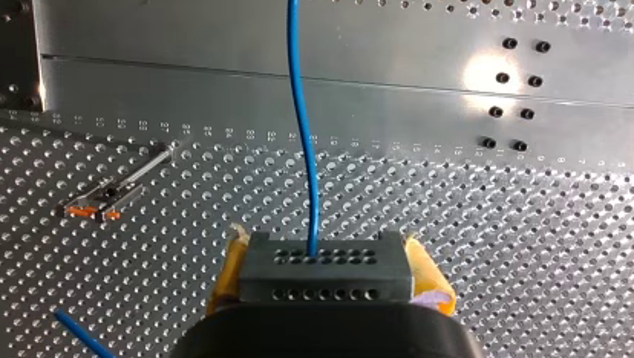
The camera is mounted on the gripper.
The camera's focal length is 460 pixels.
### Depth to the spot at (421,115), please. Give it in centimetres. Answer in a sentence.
Along the camera's viewing axis, the spot at (421,115) is 43.4 cm out.

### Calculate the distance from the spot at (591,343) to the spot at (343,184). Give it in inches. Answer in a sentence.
Measured in 3D, the distance from the spot at (591,343) to the spot at (343,184) is 13.2 in.

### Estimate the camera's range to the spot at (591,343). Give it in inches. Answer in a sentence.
The camera sees the spot at (591,343) at a depth of 20.0 in.

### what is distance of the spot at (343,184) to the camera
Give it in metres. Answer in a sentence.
The camera sees the spot at (343,184) at a depth of 0.453 m.

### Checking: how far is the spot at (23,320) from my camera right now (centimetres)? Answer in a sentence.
The estimated depth of the spot at (23,320) from the camera is 49.3 cm.

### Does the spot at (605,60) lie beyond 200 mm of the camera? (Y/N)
Y

